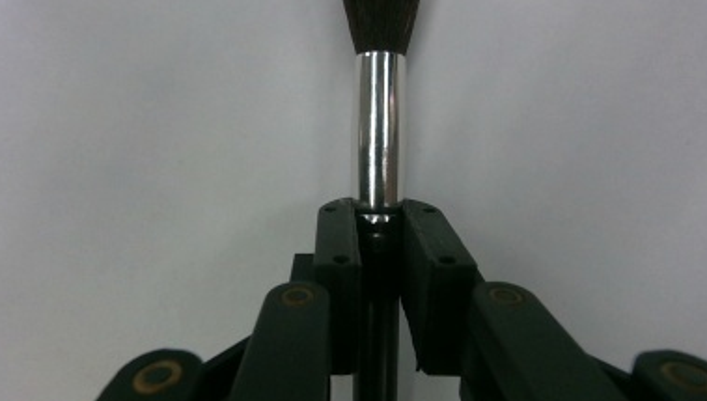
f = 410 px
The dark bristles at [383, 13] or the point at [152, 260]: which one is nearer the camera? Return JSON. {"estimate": "dark bristles at [383, 13]"}
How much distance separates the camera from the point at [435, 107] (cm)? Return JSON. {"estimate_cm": 11.0}
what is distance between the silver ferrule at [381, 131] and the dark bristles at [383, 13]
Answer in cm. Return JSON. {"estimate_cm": 2.5}
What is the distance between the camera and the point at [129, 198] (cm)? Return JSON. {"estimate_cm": 11.4}
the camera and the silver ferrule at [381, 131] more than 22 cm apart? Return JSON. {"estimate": false}
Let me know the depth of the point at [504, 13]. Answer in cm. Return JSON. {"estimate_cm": 10.7}
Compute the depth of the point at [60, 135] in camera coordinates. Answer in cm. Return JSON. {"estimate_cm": 11.3}
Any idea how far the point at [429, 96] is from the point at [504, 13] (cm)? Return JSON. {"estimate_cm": 2.8}
